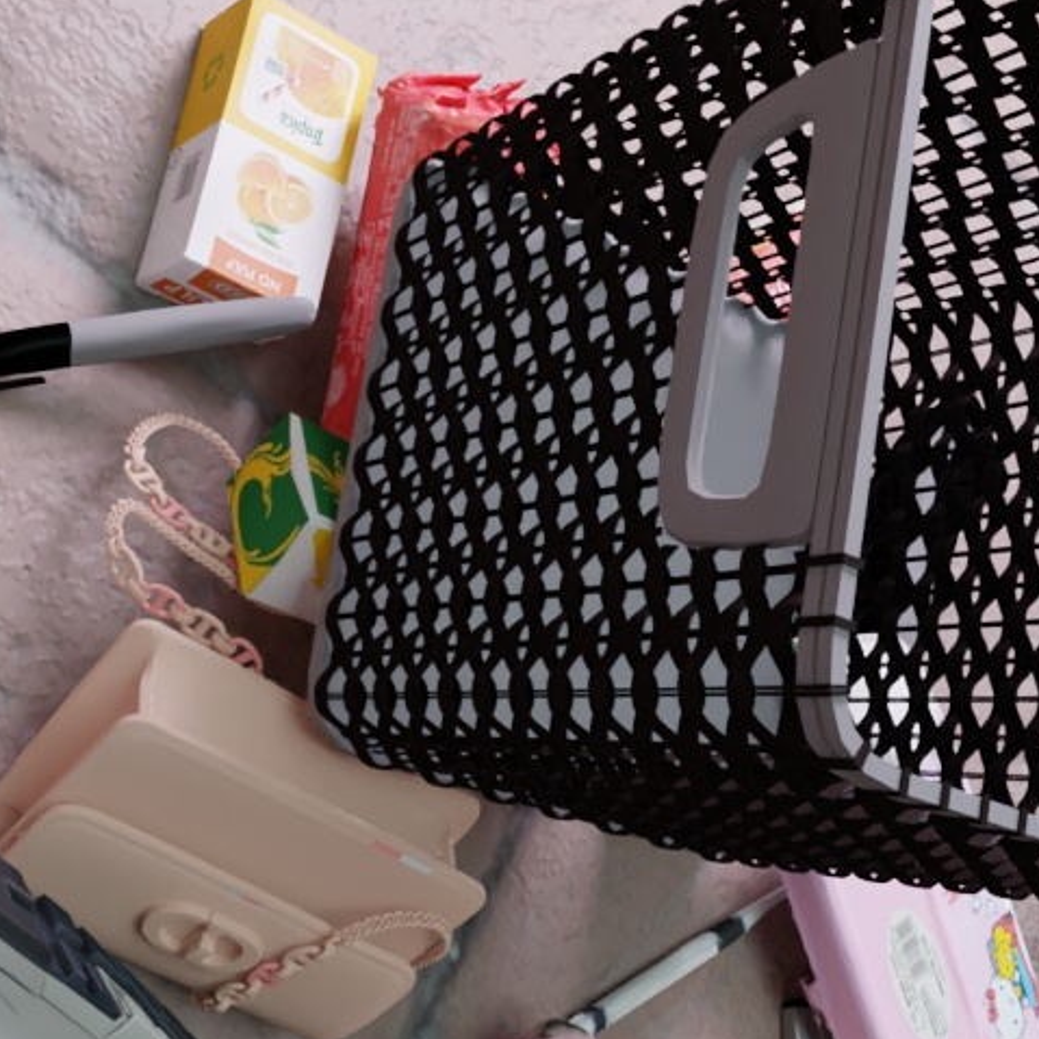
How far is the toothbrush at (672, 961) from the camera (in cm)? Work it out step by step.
Edge pixels: (576, 1028), (785, 893)
True size across the view: about 11.0 cm
Size in the image = sqrt((785 - 576)^2 + (1028 - 893)^2) = 249 px
Focal length: about 1990 px
Depth = focal length * true size / size in the image = 1990 * 11.0 / 249 = 87.9 cm
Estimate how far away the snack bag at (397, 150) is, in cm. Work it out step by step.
Edge pixels: (516, 80), (335, 435)
True size across the view: about 15.5 cm
Size in the image = sqrt((516 - 335)^2 + (435 - 80)^2) = 398 px
Depth = focal length * true size / size in the image = 1990 * 15.5 / 398 = 77.5 cm
